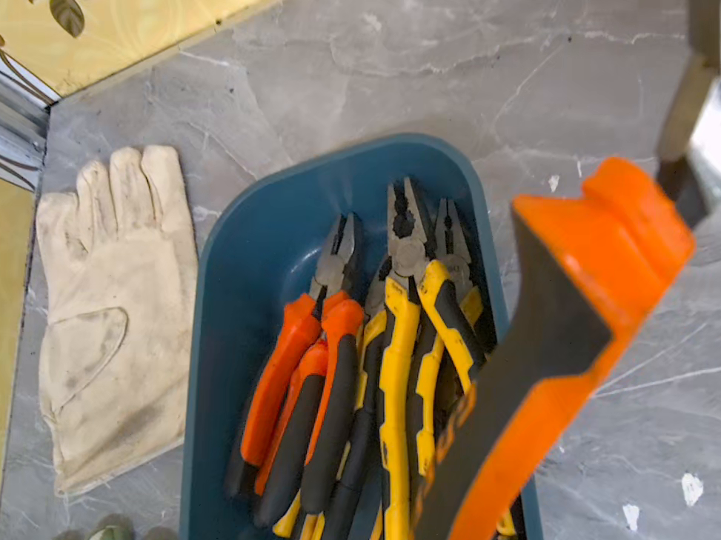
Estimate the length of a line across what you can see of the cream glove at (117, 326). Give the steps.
True size: about 24.6 cm
Endpoints: (114, 152), (121, 472)
Size in the image = sqrt((121 - 114)^2 + (472 - 152)^2) = 320 px
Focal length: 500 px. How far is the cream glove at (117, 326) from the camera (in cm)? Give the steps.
Distance = focal length * true size / size in the image = 500 * 24.6 / 320 = 38.4 cm
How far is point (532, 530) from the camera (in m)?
0.184
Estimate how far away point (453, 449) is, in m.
0.075
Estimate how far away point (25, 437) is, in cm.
37.3
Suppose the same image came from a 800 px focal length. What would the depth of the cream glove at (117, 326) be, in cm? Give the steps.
Distance = focal length * true size / size in the image = 800 * 24.6 / 320 = 61.5 cm
